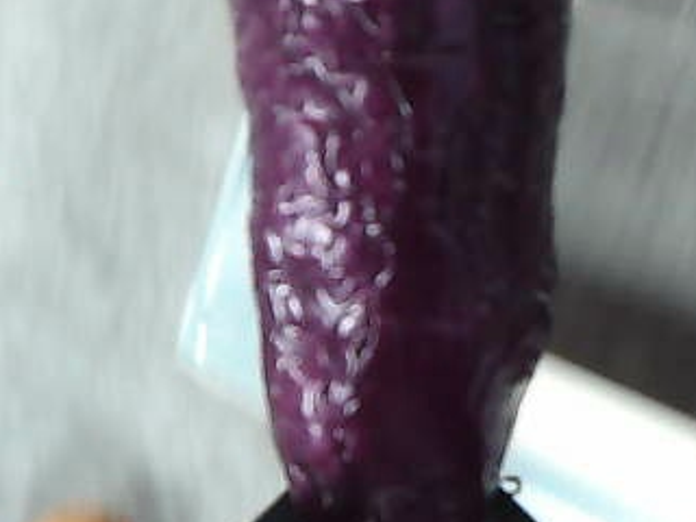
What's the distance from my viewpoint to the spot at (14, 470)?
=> 42.6 cm
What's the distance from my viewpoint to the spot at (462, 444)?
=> 10.6 cm
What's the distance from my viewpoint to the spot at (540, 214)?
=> 10.1 cm
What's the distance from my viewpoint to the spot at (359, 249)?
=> 9.6 cm
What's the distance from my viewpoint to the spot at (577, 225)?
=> 26.0 cm
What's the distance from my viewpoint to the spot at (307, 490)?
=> 10.9 cm
